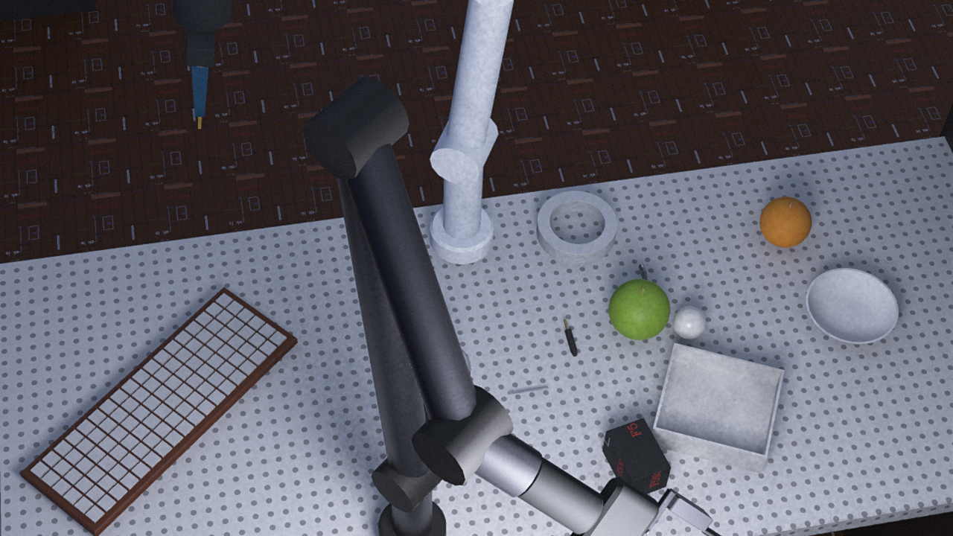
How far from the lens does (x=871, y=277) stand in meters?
2.084

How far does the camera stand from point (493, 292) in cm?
208.4

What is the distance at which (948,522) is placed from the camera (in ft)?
8.023

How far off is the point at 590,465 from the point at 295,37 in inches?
77.59

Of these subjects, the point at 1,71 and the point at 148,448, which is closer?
the point at 148,448

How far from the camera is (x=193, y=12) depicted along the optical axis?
6.284ft

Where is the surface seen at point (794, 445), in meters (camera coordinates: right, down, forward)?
(0.401, 0.223, 1.959)

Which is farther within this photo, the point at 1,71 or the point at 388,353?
the point at 1,71

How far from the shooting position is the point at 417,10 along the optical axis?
3.713 meters

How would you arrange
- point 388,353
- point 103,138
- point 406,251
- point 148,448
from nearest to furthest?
1. point 406,251
2. point 388,353
3. point 148,448
4. point 103,138

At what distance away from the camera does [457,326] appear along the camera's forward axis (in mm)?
2051

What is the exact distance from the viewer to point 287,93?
3547 millimetres

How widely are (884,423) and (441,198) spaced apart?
5.115ft

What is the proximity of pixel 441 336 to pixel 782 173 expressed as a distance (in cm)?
102.0

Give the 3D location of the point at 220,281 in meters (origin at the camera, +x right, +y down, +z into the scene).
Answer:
(-0.343, 0.018, 2.083)

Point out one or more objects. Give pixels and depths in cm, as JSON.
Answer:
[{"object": "ball", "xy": [689, 322], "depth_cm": 201.7}, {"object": "keyboard", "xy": [158, 411], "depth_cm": 194.3}]

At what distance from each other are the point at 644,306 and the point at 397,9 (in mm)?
1891

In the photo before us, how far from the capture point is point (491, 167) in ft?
11.270
